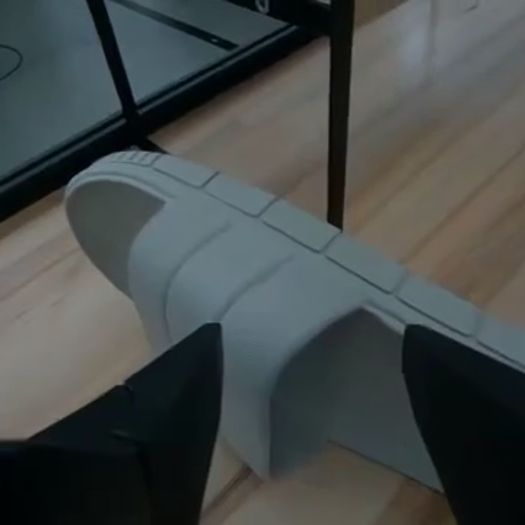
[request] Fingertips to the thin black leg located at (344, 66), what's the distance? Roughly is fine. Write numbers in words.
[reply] Eleven centimetres
